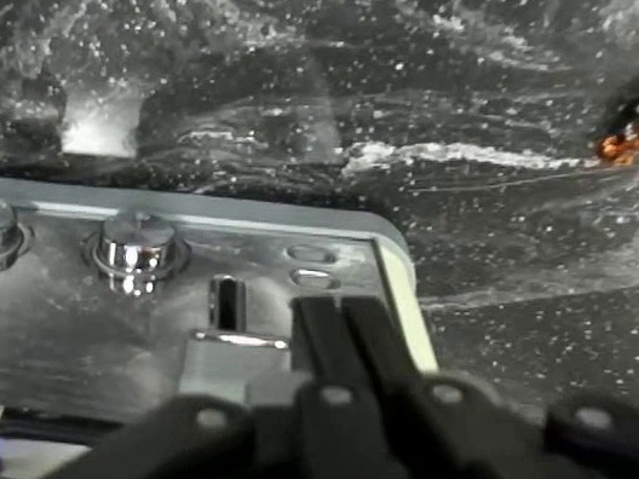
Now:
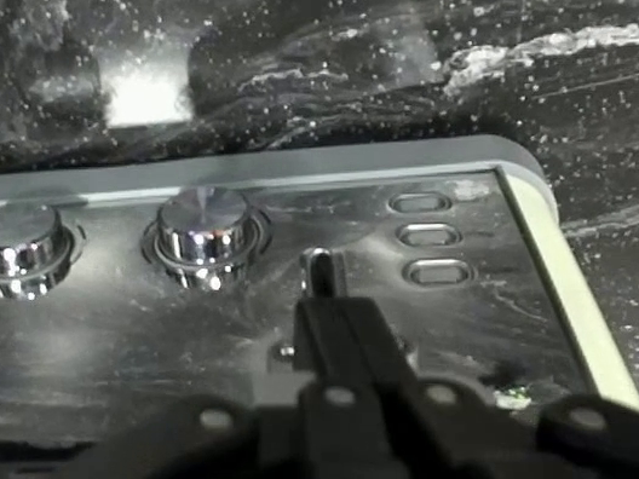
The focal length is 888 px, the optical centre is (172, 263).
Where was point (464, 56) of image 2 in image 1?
[361, 147]
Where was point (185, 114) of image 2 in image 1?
[131, 151]
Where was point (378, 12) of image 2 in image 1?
[300, 99]
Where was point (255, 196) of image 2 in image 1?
[180, 228]
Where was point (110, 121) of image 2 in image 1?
[66, 146]
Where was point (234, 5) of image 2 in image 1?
[187, 71]
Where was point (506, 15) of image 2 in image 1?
[397, 121]
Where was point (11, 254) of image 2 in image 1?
out of view
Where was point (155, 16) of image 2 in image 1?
[121, 67]
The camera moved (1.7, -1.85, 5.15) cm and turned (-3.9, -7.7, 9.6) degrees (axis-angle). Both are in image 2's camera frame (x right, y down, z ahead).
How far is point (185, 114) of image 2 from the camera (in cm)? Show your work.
Match in image 1: (131, 151)
Lens distortion: small
Corrected for the turn = (131, 151) rotated by (3.9, 7.7, -9.6) degrees = (227, 87)
Shift in x = 227 − 185 = 42 px
Pixels from centre = 227 − 172 = 55 px
Depth = (focal length × move right − pixels from centre × move ahead) ÷ shift = (888 × 1.7 − 55 × 5.15) ÷ 42 = (1509.6 − 283.25) ÷ 42 = 1226.35 ÷ 42 = 29.2 cm
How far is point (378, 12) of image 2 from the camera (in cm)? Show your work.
Match in image 1: (300, 99)
Lens distortion: small
Corrected for the turn = (300, 99) rotated by (3.9, 7.7, -9.6) degrees = (392, 0)
Shift in x = 392 − 378 = 14 px
Pixels from centre = 392 − 172 = 220 px
Depth = (focal length × move right − pixels from centre × move ahead) ÷ shift = (888 × 1.7 − 220 × 5.15) ÷ 14 = (1509.6 − 1133) ÷ 14 = 376.6 ÷ 14 = 26.9 cm
